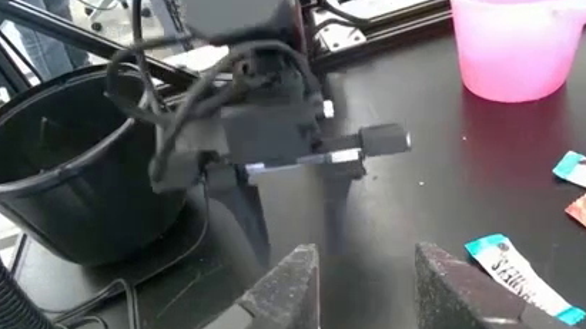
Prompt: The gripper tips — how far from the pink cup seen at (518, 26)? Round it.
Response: 40cm

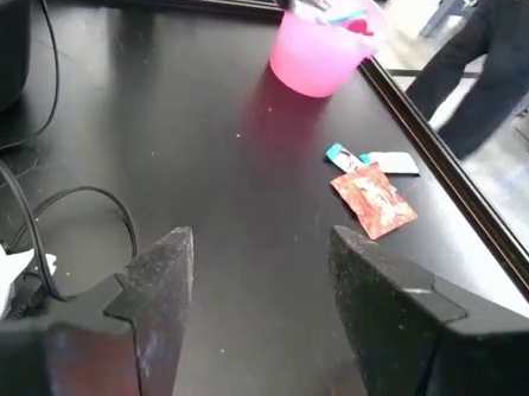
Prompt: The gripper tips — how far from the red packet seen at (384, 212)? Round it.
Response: 38cm

